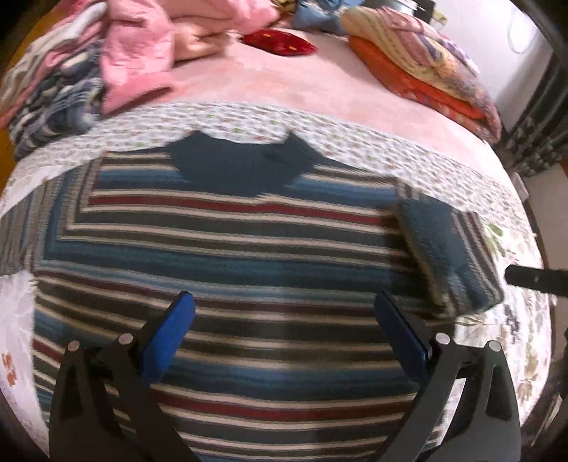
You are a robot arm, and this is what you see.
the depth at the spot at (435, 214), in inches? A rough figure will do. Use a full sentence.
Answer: Along the camera's viewing axis, the spot at (435, 214) is 9in out.
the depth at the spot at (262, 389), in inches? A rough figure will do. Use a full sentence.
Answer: Along the camera's viewing axis, the spot at (262, 389) is 6in out.
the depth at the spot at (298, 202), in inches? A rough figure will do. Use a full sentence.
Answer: Along the camera's viewing axis, the spot at (298, 202) is 9in out.
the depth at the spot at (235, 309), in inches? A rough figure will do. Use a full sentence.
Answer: Along the camera's viewing axis, the spot at (235, 309) is 7in out.
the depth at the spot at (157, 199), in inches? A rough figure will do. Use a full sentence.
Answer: Along the camera's viewing axis, the spot at (157, 199) is 8in out.
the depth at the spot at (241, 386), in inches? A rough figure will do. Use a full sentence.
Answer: Along the camera's viewing axis, the spot at (241, 386) is 6in out.
